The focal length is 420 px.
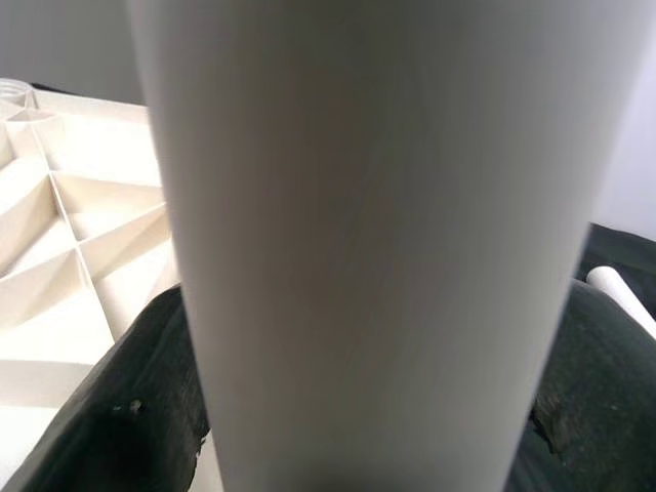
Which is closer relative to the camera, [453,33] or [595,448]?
[453,33]

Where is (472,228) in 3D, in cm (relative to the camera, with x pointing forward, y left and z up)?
(4.7, -1.6, 0.2)

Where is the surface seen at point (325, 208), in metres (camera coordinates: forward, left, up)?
(0.046, 0.000, 0.004)

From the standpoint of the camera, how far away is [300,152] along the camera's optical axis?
0.145 ft

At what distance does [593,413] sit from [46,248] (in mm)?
331

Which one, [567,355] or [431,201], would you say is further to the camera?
[567,355]

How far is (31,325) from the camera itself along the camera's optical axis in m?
0.235

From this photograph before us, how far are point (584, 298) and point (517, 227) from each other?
0.032m

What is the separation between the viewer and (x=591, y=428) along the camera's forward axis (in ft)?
0.205

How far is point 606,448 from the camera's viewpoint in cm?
6.1

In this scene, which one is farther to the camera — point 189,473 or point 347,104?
point 189,473

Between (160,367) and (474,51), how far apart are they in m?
0.059

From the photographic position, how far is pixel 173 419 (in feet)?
0.205

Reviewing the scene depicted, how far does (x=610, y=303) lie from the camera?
0.068 m

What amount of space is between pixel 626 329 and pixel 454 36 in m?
0.053

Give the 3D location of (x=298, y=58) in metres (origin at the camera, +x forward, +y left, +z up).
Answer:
(0.041, 0.003, 0.018)

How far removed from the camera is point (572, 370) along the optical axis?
0.066 metres

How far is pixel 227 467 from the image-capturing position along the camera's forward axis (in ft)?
0.234

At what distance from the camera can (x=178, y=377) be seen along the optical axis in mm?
64
